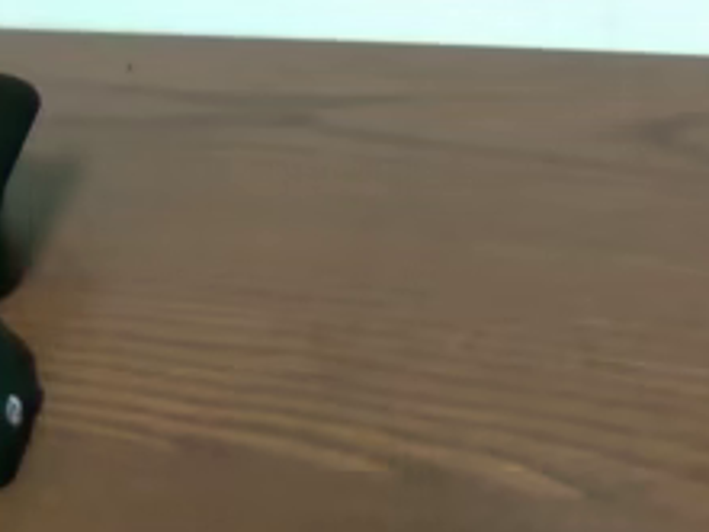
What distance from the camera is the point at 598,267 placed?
419 mm

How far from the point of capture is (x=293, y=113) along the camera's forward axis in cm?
56.5

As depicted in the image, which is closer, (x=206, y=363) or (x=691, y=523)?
(x=691, y=523)

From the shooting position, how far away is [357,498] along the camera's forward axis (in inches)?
12.88

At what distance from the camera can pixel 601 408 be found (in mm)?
349

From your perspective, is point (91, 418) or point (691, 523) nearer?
point (691, 523)

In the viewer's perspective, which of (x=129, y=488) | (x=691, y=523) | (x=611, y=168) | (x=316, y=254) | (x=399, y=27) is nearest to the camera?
(x=691, y=523)

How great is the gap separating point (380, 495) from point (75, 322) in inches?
6.32

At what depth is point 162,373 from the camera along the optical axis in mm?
390

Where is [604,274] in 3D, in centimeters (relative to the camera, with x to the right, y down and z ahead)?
(10.1, 0.3, 41.5)

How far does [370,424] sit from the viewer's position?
35.6 centimetres

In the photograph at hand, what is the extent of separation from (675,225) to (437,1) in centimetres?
23.9

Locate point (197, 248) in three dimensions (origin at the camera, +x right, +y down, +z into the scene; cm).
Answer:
(-6.7, -0.7, 46.1)

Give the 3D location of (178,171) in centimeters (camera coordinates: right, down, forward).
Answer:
(-8.5, -4.5, 52.4)

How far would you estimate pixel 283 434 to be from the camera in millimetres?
356

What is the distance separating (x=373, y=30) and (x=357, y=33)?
0.035 ft

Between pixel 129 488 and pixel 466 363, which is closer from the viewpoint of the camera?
pixel 129 488

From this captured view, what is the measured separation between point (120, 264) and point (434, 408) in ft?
0.553

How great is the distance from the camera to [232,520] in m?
0.325

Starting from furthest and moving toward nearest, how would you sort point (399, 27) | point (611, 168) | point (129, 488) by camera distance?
point (399, 27), point (611, 168), point (129, 488)

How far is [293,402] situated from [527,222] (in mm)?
144

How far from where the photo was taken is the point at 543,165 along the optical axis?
0.493 metres

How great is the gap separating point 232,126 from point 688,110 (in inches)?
9.30
